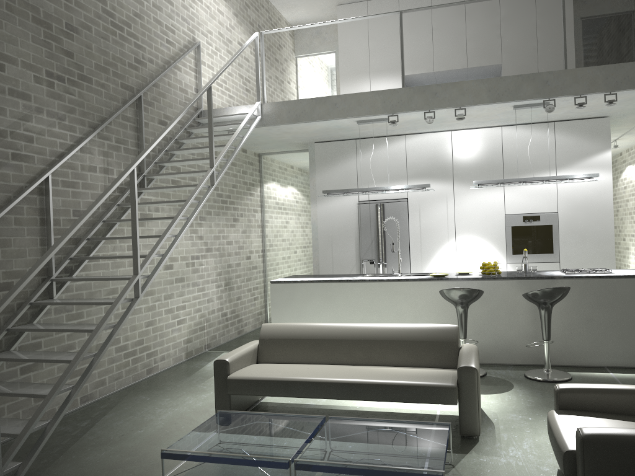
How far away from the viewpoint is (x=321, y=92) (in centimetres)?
1171

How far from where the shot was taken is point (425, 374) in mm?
4243

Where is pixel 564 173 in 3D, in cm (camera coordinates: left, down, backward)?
(-344, -90, -765)

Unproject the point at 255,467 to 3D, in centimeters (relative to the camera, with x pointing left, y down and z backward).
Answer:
(41, 151, -362)

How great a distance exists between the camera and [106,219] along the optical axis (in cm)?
558

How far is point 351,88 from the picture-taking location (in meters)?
10.6

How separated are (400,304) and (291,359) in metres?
1.93

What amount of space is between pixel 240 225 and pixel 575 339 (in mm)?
5064

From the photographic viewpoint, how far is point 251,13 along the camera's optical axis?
9.51 m

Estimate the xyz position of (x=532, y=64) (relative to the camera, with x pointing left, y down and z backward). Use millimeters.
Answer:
(-3802, -3078, -9731)

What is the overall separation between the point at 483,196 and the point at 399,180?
1.25m

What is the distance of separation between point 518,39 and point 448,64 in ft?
4.14

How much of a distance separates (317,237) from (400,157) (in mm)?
1770

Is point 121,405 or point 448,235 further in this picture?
point 448,235

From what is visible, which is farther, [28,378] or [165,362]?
[165,362]

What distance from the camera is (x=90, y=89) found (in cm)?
541

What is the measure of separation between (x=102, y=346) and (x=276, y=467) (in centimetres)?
179

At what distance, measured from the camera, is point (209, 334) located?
7.60 meters

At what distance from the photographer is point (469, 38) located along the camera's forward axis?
10.0 meters

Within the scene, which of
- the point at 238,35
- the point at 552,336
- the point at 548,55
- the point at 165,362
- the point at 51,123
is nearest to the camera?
the point at 51,123

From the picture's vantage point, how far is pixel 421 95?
6707 millimetres

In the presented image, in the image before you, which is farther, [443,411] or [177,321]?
[177,321]

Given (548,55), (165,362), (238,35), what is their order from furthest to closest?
(548,55) > (238,35) > (165,362)
